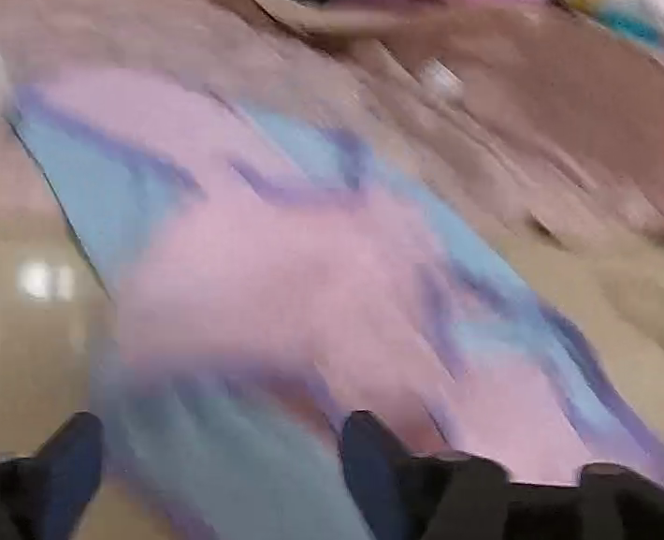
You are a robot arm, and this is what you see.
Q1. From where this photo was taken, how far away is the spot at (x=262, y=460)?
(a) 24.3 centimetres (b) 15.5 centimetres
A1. (a) 24.3 centimetres

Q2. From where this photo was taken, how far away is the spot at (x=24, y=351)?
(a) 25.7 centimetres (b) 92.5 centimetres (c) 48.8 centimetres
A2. (a) 25.7 centimetres

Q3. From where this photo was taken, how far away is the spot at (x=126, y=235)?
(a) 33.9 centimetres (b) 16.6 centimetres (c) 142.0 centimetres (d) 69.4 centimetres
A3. (a) 33.9 centimetres

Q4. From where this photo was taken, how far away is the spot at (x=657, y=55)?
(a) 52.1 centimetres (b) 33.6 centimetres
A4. (a) 52.1 centimetres

